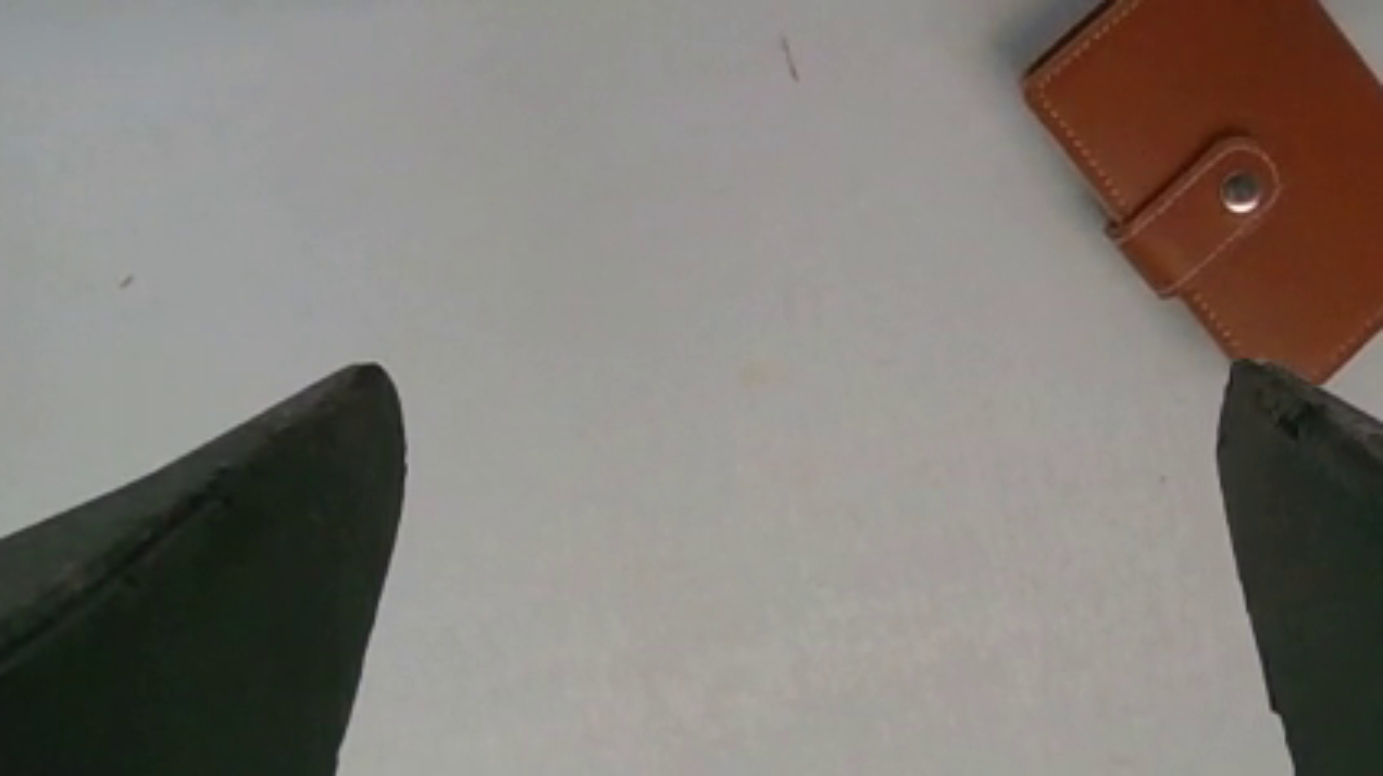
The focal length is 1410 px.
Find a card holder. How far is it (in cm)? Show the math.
Pixel: (1247, 141)
Edge pixels: (1128, 265), (1360, 59)
Size in pixels = sqrt((1360 - 1128)**2 + (265 - 59)**2) = 310 px
Actual size ~ 7.7 cm
Distance = focal length * actual size / size in pixels = 1410 * 7.7 / 310 = 35.0 cm
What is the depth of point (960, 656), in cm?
34.3
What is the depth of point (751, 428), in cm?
33.0
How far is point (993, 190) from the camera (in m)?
0.342
